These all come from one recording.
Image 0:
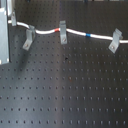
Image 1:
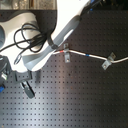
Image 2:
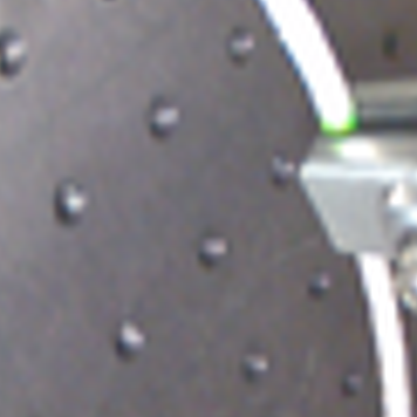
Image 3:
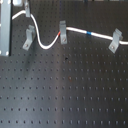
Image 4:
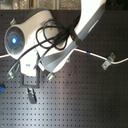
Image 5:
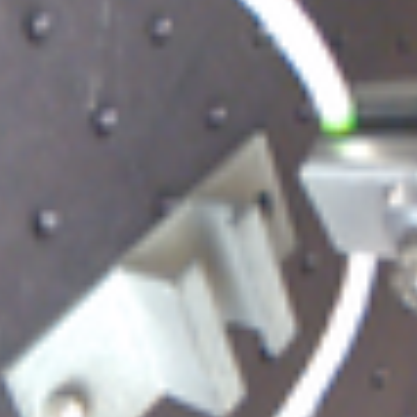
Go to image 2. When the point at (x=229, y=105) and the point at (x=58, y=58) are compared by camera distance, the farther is the point at (x=229, y=105).
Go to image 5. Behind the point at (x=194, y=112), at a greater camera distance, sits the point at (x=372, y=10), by 1.8 in.
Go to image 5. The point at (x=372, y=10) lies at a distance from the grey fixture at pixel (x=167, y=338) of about 4.6 in.
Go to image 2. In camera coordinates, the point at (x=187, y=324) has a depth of 5.9 in.
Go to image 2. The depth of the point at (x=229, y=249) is 6.2 in.
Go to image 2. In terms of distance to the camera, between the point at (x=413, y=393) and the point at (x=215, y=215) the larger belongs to the point at (x=413, y=393).
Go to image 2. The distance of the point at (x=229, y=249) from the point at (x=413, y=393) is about 3.1 in.
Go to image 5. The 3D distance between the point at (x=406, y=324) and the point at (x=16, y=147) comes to 6.0 in.
